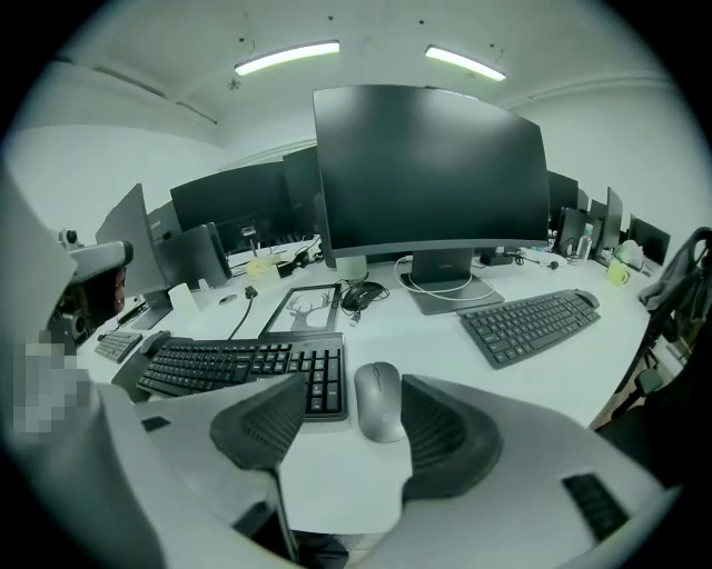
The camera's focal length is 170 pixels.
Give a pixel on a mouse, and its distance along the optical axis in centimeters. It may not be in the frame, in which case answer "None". (381, 400), 16.8 cm
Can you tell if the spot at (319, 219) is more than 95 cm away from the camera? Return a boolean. False
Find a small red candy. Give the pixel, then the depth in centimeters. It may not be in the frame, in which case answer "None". None
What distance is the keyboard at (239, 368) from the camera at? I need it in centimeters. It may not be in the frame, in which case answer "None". 21.6 cm.
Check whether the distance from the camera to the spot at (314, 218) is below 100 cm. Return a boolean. True
